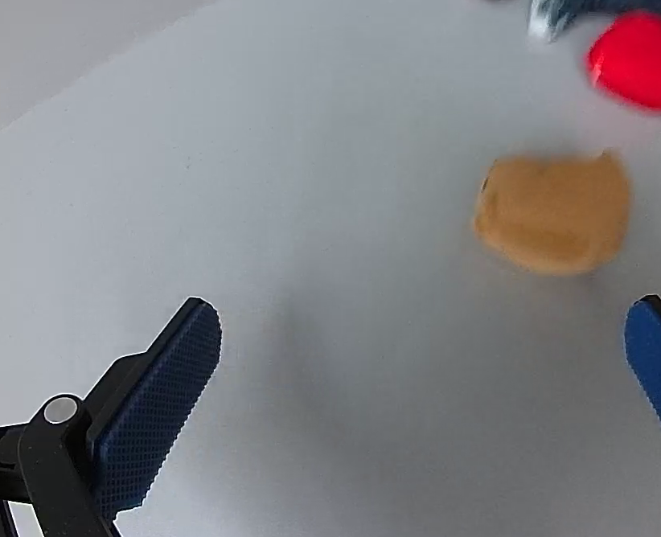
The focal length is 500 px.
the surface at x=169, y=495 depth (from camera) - 13.6cm
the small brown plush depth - 13.0cm
